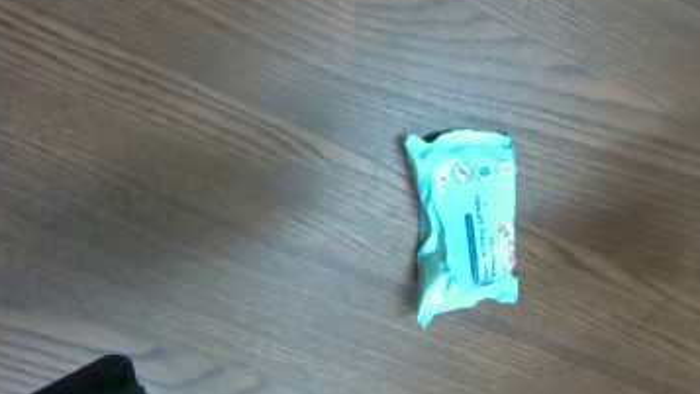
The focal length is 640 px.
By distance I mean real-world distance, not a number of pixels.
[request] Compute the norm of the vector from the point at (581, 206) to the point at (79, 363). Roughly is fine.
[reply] roughly 35 cm
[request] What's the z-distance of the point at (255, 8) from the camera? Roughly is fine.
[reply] Close to 41 cm.
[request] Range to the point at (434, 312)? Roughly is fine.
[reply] 42 cm or so.
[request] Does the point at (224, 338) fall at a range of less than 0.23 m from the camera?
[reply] no
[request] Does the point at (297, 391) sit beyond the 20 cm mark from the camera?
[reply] yes
